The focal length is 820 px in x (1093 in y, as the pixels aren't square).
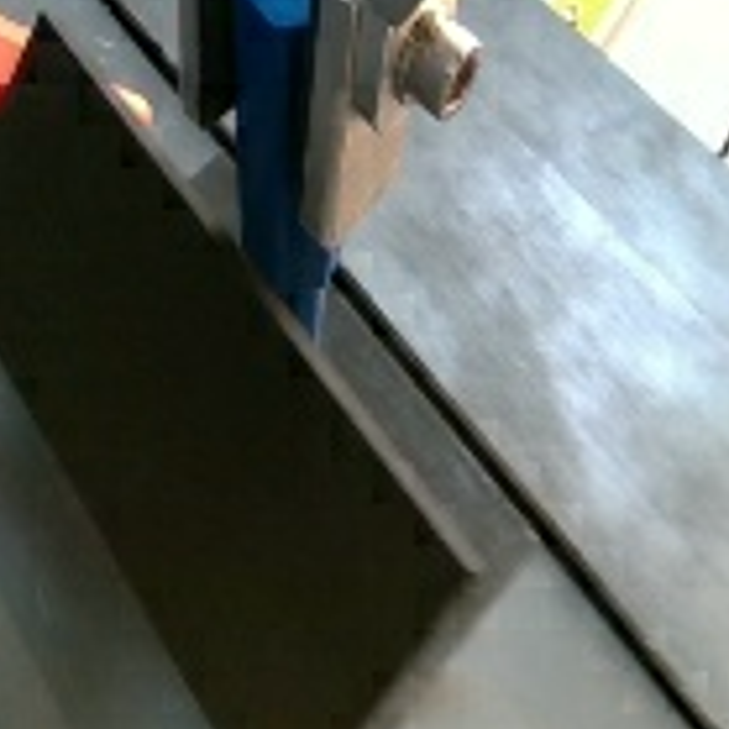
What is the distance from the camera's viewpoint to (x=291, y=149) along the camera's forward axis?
0.140m

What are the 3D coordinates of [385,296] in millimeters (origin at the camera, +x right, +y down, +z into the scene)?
(9, -24, 389)

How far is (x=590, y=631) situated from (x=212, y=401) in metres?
0.223

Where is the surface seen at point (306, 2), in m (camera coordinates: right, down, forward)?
(-0.009, -0.044, 0.131)

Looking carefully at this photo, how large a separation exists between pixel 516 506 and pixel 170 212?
24.3 centimetres

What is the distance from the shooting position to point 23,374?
16.3 centimetres

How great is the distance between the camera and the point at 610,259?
414mm

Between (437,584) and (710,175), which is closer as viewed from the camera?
(437,584)

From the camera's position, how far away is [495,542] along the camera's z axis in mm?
204

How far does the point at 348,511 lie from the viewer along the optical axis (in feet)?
0.446

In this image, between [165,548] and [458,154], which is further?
[458,154]

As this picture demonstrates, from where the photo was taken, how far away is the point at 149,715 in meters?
0.136

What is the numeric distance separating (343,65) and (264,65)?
25 millimetres

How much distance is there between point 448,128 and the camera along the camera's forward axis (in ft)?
1.425

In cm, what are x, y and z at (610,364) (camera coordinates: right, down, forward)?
(10.9, -0.1, 39.0)

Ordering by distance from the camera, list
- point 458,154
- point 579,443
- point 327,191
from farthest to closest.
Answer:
point 458,154 > point 579,443 > point 327,191

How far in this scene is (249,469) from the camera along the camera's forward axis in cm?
14.3

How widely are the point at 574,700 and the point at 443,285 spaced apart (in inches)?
6.47

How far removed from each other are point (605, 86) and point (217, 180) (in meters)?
0.292

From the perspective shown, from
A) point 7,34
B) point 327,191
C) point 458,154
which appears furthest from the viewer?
point 458,154

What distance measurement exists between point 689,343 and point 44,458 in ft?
1.059

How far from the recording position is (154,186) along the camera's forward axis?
15.0cm

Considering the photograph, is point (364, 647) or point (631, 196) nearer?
point (364, 647)
